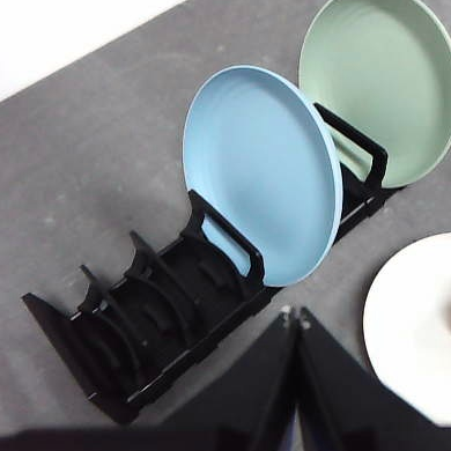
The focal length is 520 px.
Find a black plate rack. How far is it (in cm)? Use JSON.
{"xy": [149, 335], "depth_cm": 48.6}
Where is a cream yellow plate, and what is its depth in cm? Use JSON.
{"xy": [426, 324], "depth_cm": 49.4}
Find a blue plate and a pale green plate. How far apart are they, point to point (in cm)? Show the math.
Blue plate: pixel (258, 172), depth ≈ 49.9 cm
Pale green plate: pixel (385, 80), depth ≈ 53.4 cm
Offset across the image ≈ 16.0 cm
Depth offset = 53.4 - 49.9 = 3.5 cm
Distance = √(offset across the image² + depth offset²) = √(16.0² + 3.5²) = 16.4 cm
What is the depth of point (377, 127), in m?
0.56
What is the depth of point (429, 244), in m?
0.52
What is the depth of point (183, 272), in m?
0.53
